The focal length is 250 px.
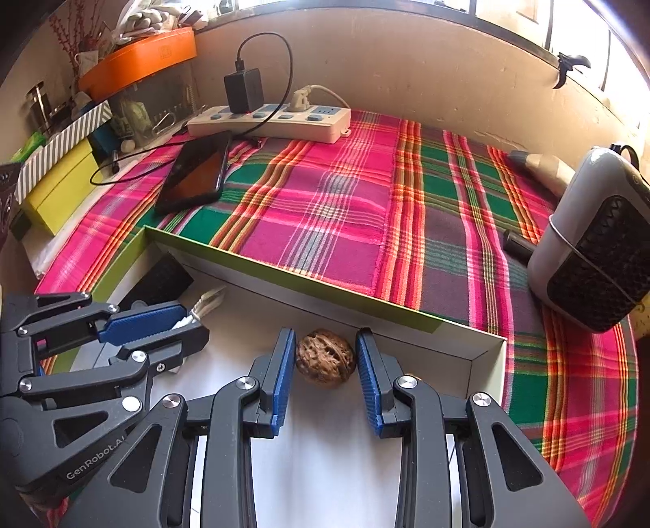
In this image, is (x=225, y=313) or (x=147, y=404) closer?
(x=147, y=404)

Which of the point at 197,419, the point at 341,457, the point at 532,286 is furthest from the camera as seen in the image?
the point at 532,286

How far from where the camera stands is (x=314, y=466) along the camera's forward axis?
97 mm

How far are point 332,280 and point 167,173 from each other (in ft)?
0.869

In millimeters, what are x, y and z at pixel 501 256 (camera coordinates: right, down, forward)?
(148, -14, 169)

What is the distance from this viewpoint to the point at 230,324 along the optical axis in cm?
14.2

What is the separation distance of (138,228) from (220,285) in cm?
14.0

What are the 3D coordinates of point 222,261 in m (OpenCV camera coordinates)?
(-0.058, -0.007, 0.138)

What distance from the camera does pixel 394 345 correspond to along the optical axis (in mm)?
133

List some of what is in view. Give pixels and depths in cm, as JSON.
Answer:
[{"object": "walnut", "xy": [325, 356], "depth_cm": 10.8}, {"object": "plaid-covered bench", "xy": [325, 195], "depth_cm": 20.9}]

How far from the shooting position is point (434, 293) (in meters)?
0.154

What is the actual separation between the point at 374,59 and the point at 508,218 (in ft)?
1.057

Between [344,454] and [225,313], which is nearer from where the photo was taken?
[344,454]

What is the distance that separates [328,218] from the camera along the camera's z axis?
0.194m

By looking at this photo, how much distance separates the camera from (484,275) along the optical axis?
16.1 cm

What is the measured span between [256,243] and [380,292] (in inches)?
3.74

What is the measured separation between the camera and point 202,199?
0.209 meters

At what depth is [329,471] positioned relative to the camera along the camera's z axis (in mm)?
95
